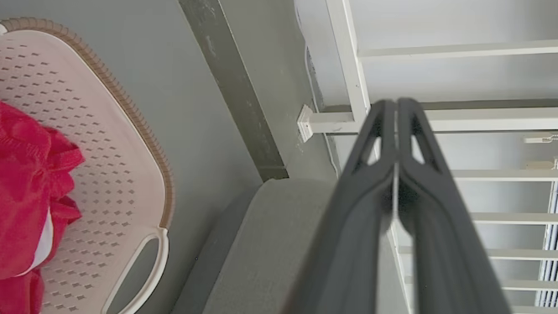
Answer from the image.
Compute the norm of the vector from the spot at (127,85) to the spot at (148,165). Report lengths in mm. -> Roughly 177 mm.
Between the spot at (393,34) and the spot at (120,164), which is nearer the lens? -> The spot at (120,164).
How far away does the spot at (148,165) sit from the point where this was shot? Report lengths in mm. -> Roughly 520 mm.
